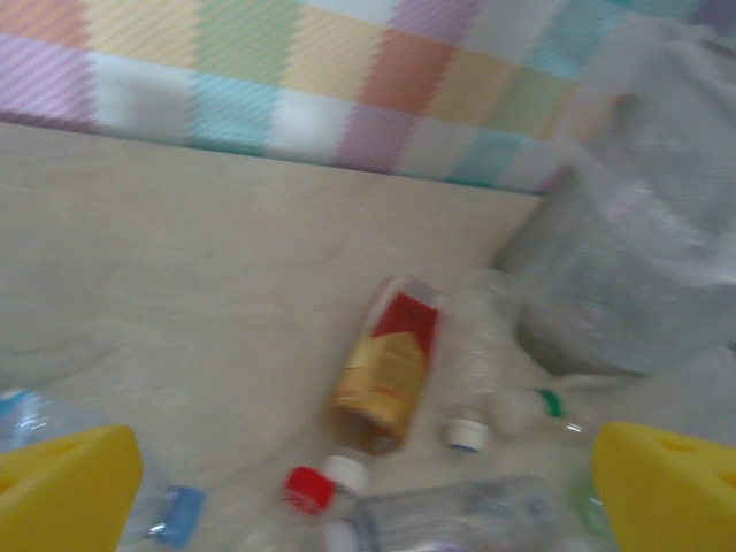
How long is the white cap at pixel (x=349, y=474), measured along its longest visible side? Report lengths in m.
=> Around 0.031 m
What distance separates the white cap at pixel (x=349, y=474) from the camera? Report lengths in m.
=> Around 0.299 m
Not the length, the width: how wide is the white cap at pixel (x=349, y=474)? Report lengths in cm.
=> Around 1.9 cm
